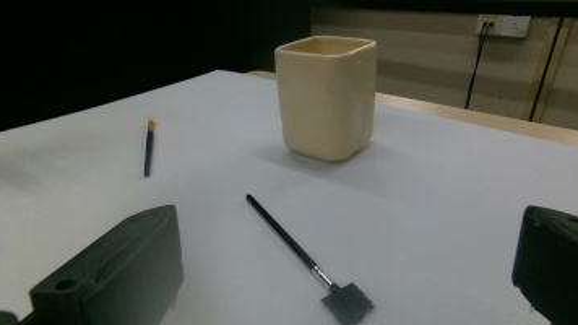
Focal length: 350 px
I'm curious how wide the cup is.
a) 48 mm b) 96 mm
b
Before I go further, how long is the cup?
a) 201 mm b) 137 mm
b
